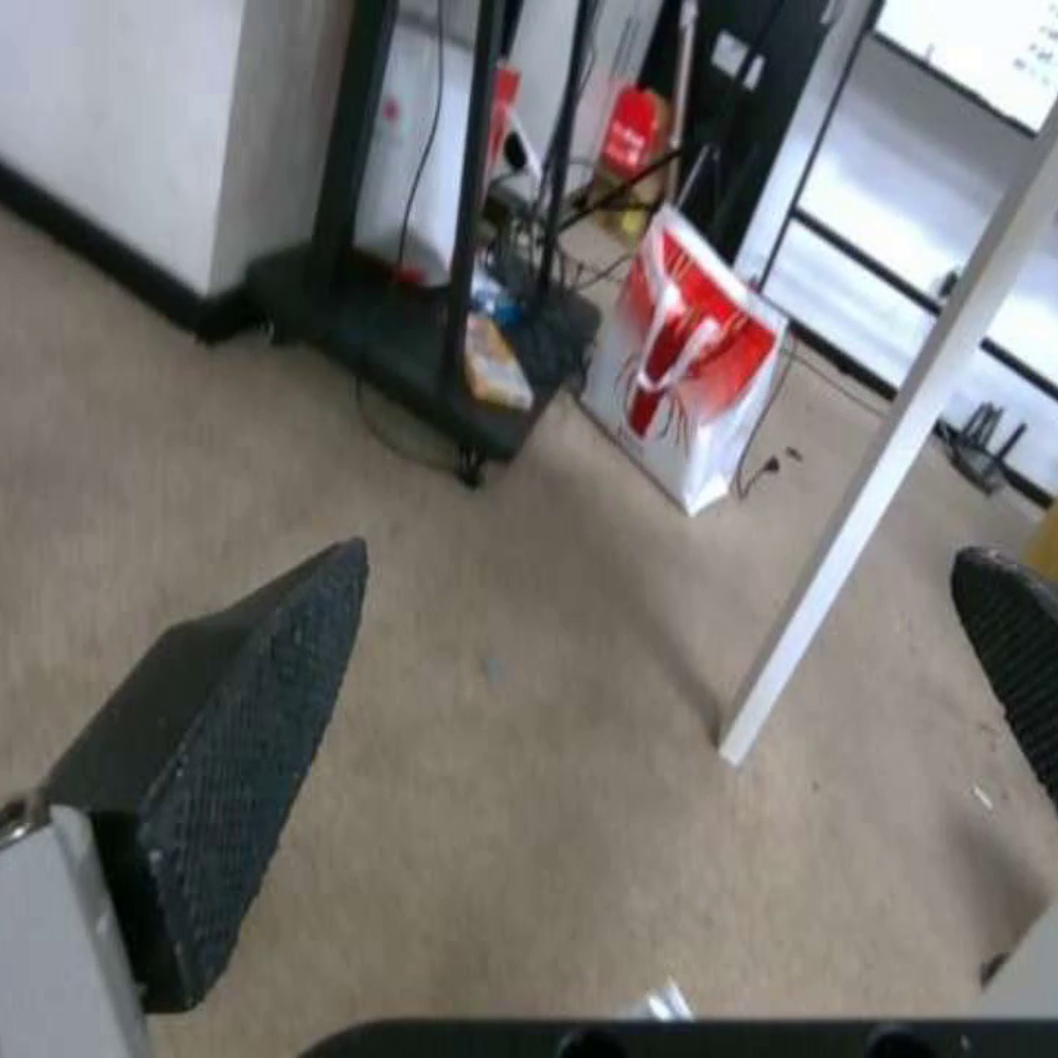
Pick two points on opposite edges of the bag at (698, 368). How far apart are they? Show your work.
True size ≈ 31.7 cm
Edge pixels: (605, 327), (766, 399)
Apparent size = √((766 - 605)² + (399 - 327)²) = 176 px
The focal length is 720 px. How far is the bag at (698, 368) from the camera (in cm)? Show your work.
Distance from the camera = focal length · true size / apparent size = 720 · 31.7 / 176 = 129.7 cm
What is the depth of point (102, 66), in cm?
88.2
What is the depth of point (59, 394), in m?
0.790
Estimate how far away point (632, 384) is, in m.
1.328
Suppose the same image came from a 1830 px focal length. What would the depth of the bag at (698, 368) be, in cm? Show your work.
Distance from the camera = focal length · true size / apparent size = 1830 · 31.7 / 176 = 329.6 cm
